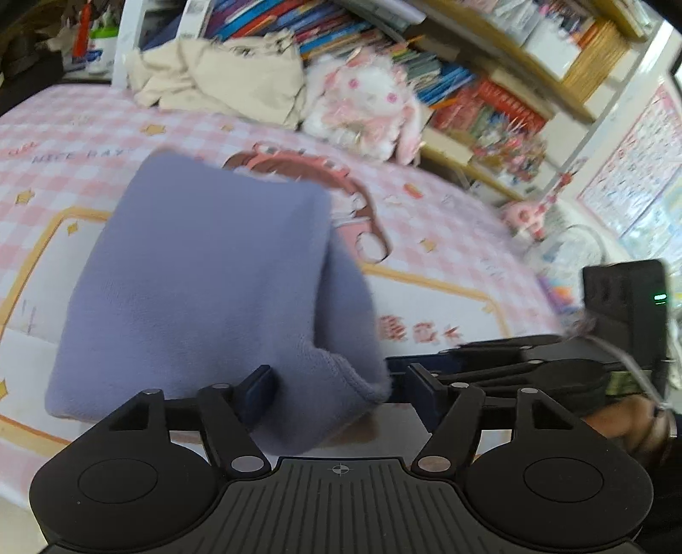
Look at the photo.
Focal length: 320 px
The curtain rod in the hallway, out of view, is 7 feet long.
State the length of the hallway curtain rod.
7 feet
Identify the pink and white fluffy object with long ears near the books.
It is a plush rabbit.
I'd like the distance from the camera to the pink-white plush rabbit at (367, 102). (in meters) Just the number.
0.418
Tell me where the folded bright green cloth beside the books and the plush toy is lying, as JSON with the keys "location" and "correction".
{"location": "at the back of the checked surface, in front of the books", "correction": "the cloth there is cream or beige, not bright green"}
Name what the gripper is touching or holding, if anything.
a blue-purple cloth
